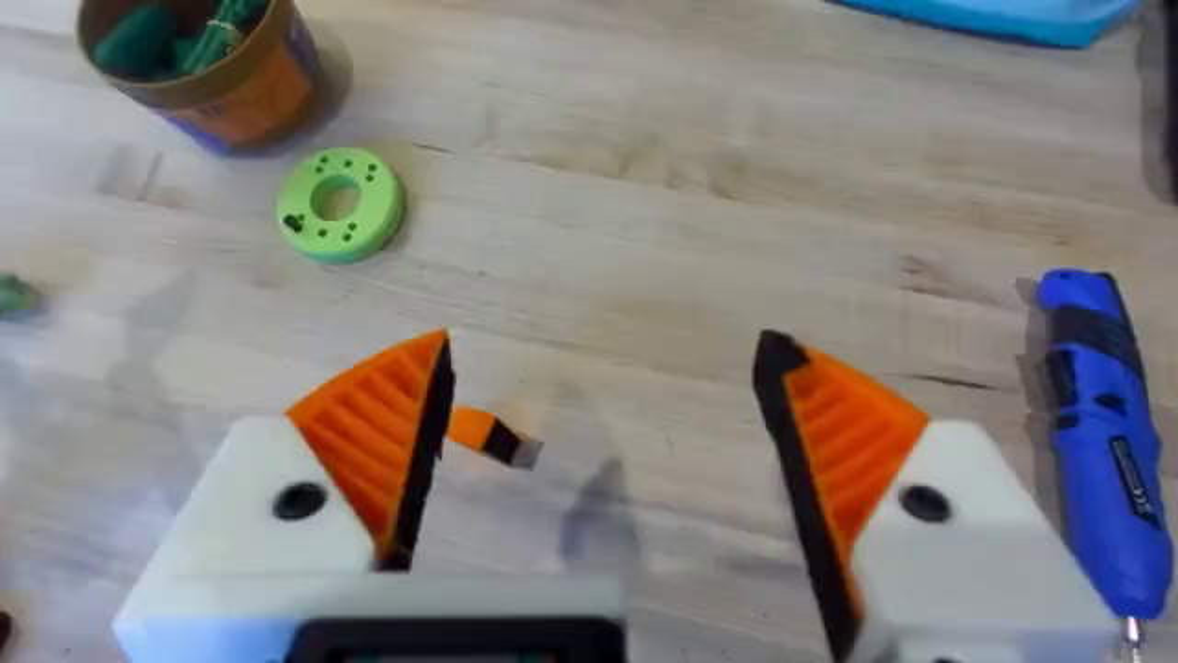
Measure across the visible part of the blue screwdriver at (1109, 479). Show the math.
Actual size ~ 20.0 cm
Opposite edges: (1082, 271), (1128, 618)
Apparent size = sqrt((1128 - 1082)**2 + (618 - 271)**2) = 350 px
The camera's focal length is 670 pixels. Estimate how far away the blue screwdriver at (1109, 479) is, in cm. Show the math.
Distance = focal length * actual size / apparent size = 670 * 20.0 / 350 = 38.3 cm
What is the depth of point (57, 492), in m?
0.450
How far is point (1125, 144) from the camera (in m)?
0.484
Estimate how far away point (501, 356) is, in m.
0.462
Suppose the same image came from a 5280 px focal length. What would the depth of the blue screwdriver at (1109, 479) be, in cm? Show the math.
Distance = focal length * actual size / apparent size = 5280 * 20.0 / 350 = 301.7 cm
